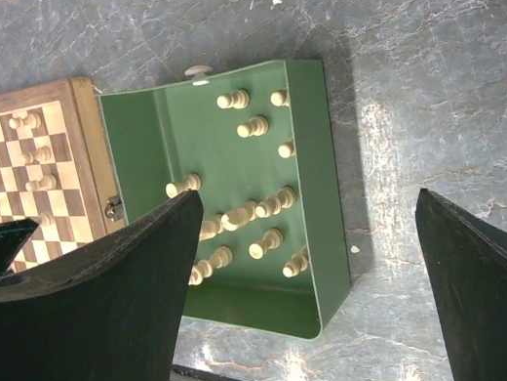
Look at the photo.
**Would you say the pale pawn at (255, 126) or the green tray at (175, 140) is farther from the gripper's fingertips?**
green tray

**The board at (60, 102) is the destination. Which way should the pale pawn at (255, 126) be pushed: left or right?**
left

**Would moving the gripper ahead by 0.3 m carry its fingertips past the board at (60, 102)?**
yes

